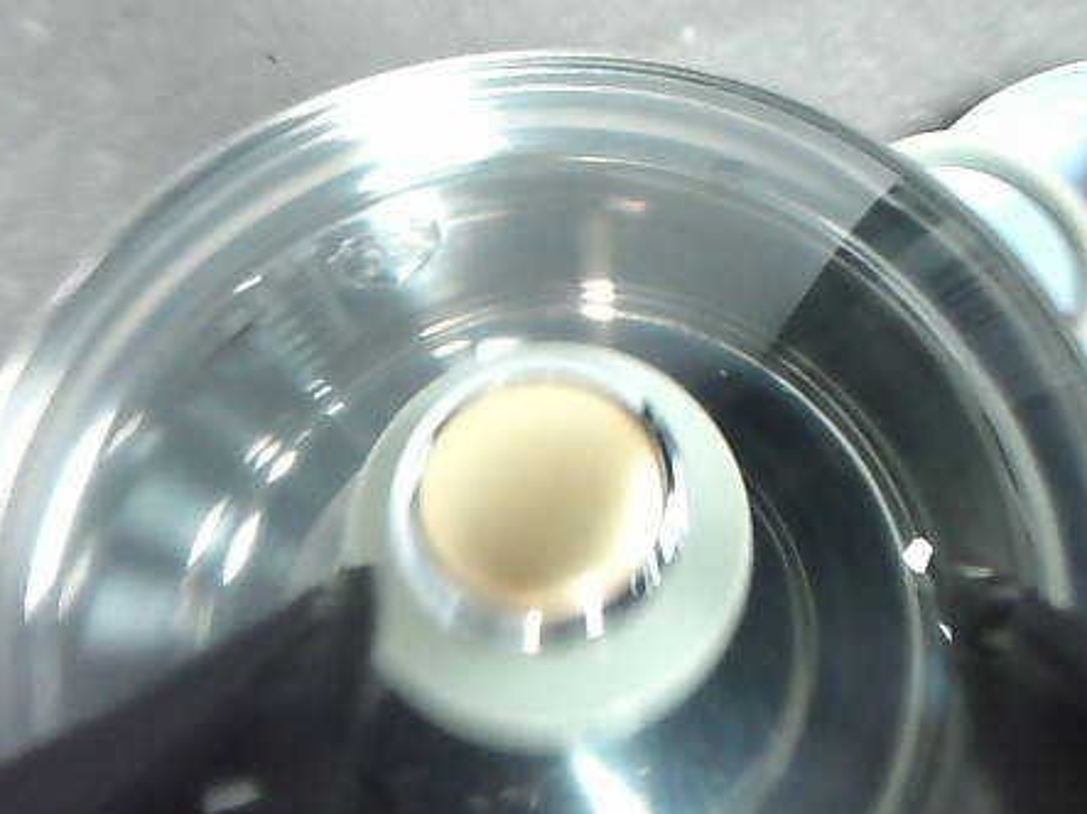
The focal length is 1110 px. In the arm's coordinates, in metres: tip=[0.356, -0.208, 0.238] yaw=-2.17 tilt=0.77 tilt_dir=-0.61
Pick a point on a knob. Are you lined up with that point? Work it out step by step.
Knob: pixel (543, 498)
Going straight down, the gripper lands at: (659, 677)
Error right in the picture ≈ -0.019 m
Error up in the picture ≈ 0.024 m
Picture right, in the arm's axes = (cos(yaw), sin(yaw)) = (cos(-2.17), sin(-2.17)) = (-0.564, -0.826)
Picture up, in the arm's axes = (-sin(yaw), cos(yaw)) = (0.826, -0.564)
Move = error right × picture right + error up × picture up = -0.019 × (-0.564, -0.826) + 0.024 × (0.826, -0.564) = (0.031, 0.002) m
New position = tip + move = (0.356, -0.208) + (0.031, 0.002) = (0.387, -0.206) m
Distance to move = √(0.031² + 0.002²) = 0.031 m
Lined up (within 0.02 m)? 0.031 ≥ 0.02, so no
